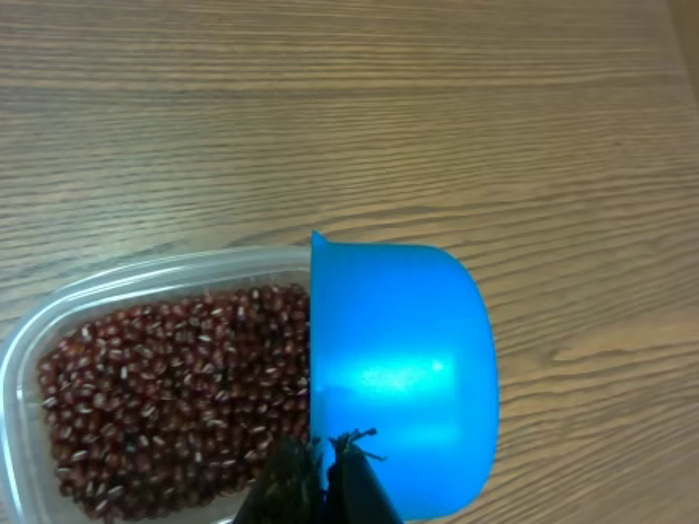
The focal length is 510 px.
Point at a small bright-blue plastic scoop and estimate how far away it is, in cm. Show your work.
Location: (403, 354)
Opposite edges: (312, 376), (496, 376)
Size in pixels = 496 − 312 = 184 px
Actual size ≈ 4.5 cm
Depth = focal length × actual size ÷ size in pixels = 510 × 4.5 ÷ 184 = 12.5 cm
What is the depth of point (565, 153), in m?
0.402
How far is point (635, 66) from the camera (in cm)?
45.3
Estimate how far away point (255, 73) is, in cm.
31.2
